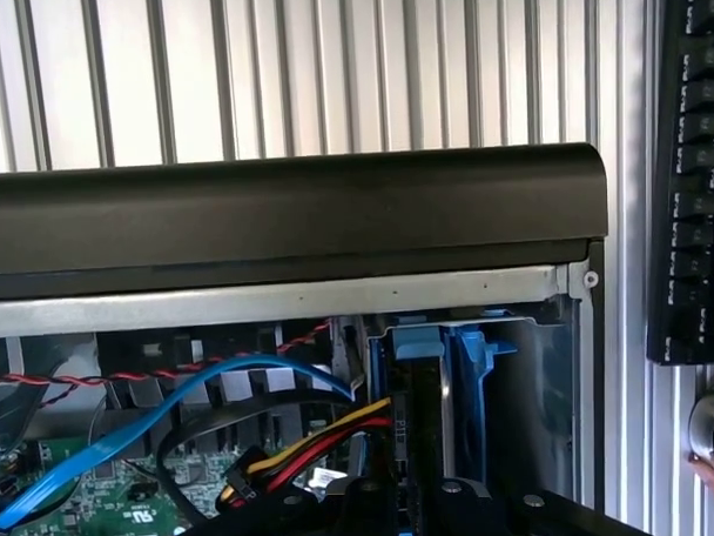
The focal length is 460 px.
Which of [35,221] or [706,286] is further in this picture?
[706,286]

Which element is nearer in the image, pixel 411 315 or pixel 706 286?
pixel 411 315

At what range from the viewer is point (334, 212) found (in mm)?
136

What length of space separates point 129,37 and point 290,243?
0.796ft

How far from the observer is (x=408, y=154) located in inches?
5.64

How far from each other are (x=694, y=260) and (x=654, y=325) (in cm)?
5.0

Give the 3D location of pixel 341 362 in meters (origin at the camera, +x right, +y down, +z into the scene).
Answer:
(-0.007, 0.044, 0.217)

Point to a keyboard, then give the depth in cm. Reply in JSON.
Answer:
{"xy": [698, 163], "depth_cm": 28.1}

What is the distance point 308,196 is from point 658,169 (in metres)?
0.278

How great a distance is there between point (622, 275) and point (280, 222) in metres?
0.279

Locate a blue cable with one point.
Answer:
[156,414]

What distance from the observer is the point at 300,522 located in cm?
8.9

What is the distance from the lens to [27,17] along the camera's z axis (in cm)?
28.9

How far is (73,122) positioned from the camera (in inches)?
11.62

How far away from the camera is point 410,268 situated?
13.8 cm

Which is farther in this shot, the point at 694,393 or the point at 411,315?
the point at 694,393

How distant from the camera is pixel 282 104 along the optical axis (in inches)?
11.78

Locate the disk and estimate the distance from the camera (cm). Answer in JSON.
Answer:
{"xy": [416, 411], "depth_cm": 15.9}

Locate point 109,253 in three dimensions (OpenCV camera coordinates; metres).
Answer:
(-0.072, -0.004, 0.134)

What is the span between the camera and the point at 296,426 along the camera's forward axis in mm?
218
